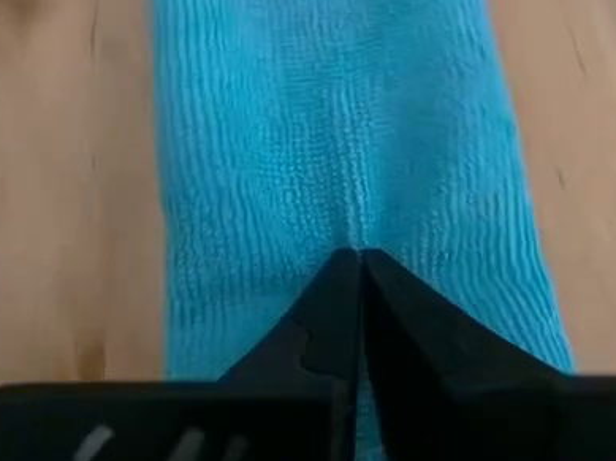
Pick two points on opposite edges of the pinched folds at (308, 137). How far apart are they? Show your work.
True size ≈ 7.6 cm
Opposite edges: (158, 145), (517, 127)
Size in pixels = √((517 − 158)² + (145 − 127)²) = 359 px
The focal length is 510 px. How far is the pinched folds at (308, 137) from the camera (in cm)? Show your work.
Depth = focal length × true size ÷ size in pixels = 510 × 7.6 ÷ 359 = 10.8 cm
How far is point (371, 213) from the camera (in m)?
0.105
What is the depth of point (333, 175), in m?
0.107
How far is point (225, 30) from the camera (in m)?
0.113
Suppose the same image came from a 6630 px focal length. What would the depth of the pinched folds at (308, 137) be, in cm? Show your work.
Depth = focal length × true size ÷ size in pixels = 6630 × 7.6 ÷ 359 = 140.4 cm
